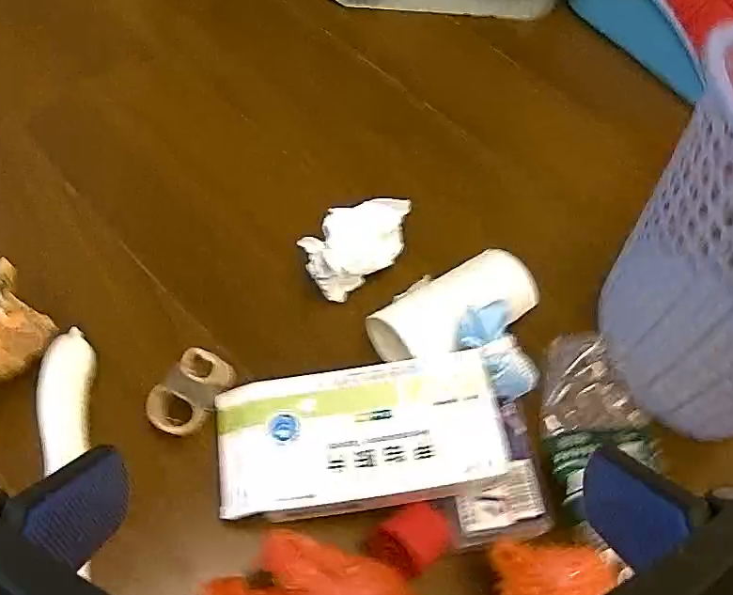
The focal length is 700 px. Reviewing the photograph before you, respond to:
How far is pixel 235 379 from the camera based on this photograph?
38.2 centimetres

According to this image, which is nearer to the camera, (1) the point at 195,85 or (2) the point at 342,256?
(2) the point at 342,256

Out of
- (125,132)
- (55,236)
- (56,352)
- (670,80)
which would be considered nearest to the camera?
(56,352)

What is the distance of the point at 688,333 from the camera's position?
363 mm

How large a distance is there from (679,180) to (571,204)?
0.20 metres

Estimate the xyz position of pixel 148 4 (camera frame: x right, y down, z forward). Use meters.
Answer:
(-0.191, -0.258, 0.560)

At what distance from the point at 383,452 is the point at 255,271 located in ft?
0.49

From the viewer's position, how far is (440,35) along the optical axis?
64.2cm

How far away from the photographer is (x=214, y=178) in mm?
463

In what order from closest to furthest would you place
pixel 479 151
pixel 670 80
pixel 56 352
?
pixel 56 352 < pixel 479 151 < pixel 670 80

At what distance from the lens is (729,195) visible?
0.30 meters

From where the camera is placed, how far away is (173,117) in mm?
488

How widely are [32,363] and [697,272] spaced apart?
358 millimetres

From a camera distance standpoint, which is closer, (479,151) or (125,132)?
(125,132)

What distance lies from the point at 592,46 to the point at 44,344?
25.11 inches

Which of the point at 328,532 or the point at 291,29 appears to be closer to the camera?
the point at 328,532

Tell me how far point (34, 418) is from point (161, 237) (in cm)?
14.2

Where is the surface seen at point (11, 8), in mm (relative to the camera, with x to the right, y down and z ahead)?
(-307, -250, 516)

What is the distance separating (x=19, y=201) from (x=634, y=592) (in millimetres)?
435

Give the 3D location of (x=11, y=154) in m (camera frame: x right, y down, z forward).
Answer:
(-0.242, -0.098, 0.431)

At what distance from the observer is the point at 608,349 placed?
423 millimetres

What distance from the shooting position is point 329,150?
50.7 cm

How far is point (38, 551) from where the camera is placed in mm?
77
